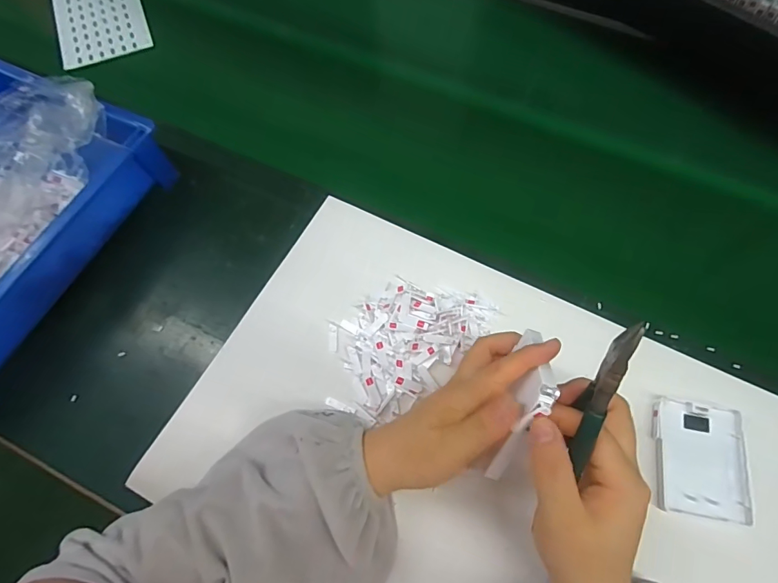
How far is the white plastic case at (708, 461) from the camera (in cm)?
34.5
